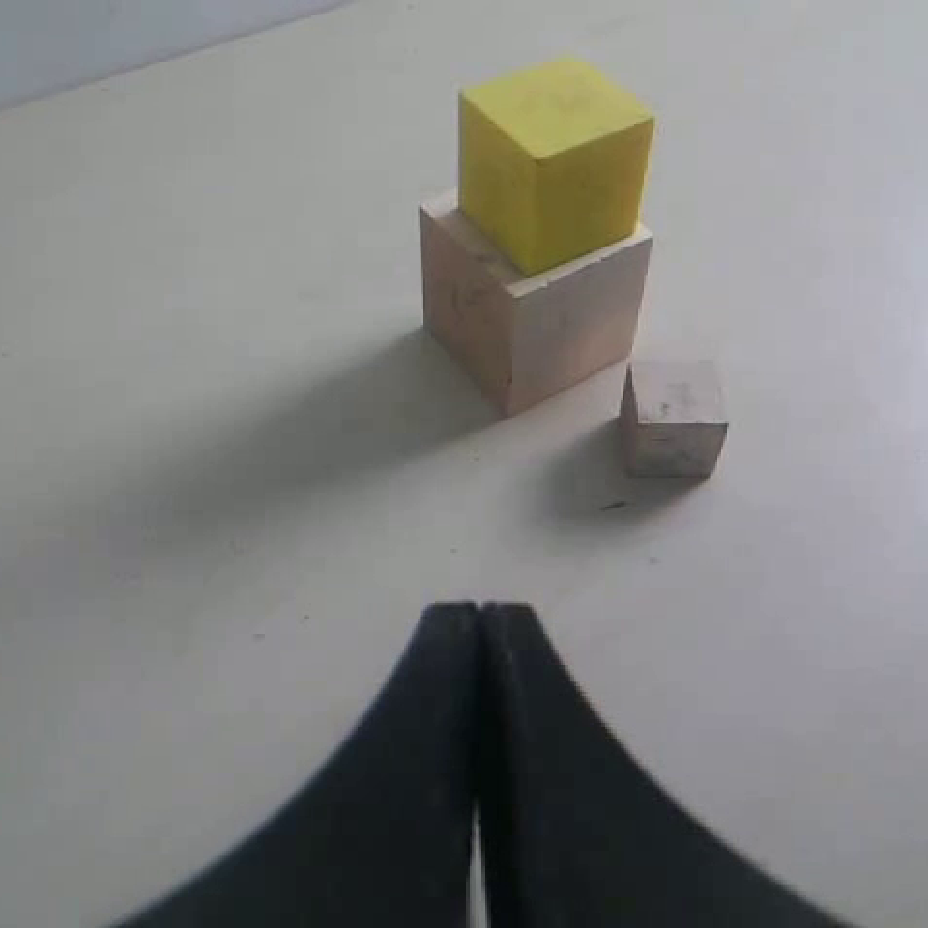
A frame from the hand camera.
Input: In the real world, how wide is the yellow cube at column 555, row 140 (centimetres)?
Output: 8.0 centimetres, roughly.
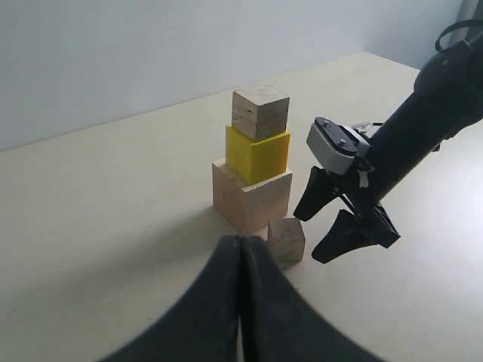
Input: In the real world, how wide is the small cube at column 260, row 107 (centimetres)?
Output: 6.7 centimetres, roughly.
